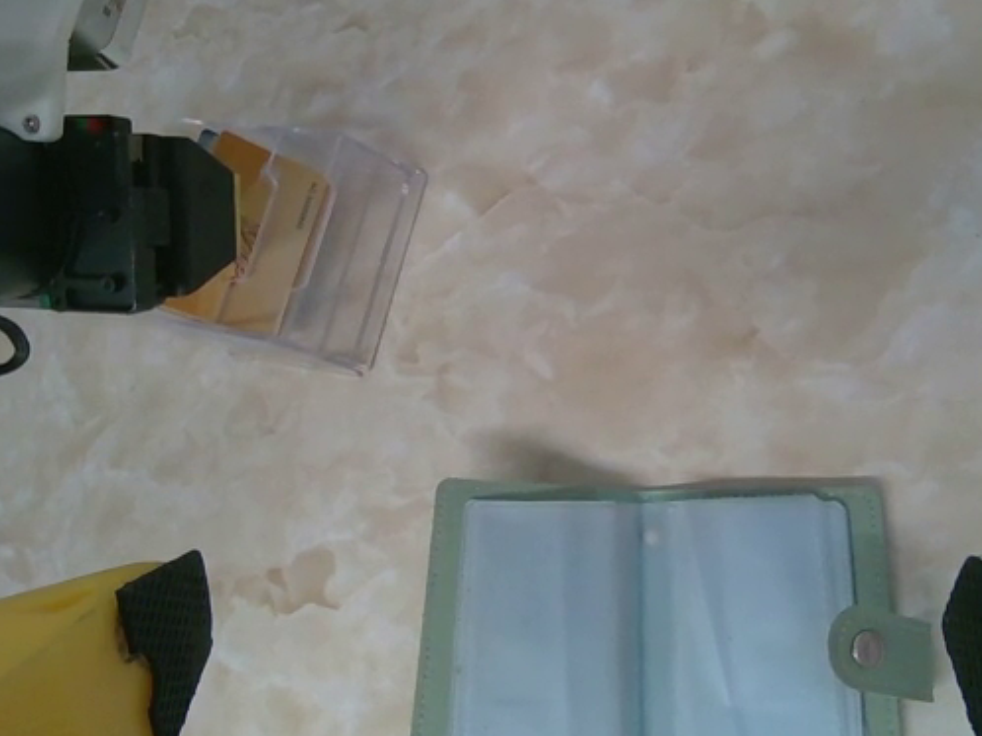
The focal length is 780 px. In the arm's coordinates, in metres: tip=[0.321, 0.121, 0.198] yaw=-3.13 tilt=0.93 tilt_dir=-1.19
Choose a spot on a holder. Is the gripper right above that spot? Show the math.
Holder: at (647, 618)
Going straight down, the gripper lands at: (821, 618)
Gap right in the picture ≈ -0.059 m
Gap up in the picture ≈ 0.001 m
Picture right, in the arm's axes = (cos(yaw), sin(yaw)) = (cos(-3.13), sin(-3.13)) = (-1.000, -0.012)
Picture up, in the arm's axes = (-sin(yaw), cos(yaw)) = (0.012, -1.000)
Move = gap right × picture right + gap up × picture up = -0.059 × (-1.000, -0.012) + 0.001 × (0.012, -1.000) = (0.059, 0.000) m
Target = tip + move = (0.321, 0.121) + (0.059, 0.000) = (0.380, 0.121) m
Length of the move = √(0.059² + 0.000²) = 0.059 m
Lined up (within 0.02 m)? 0.059 ≥ 0.02, so no
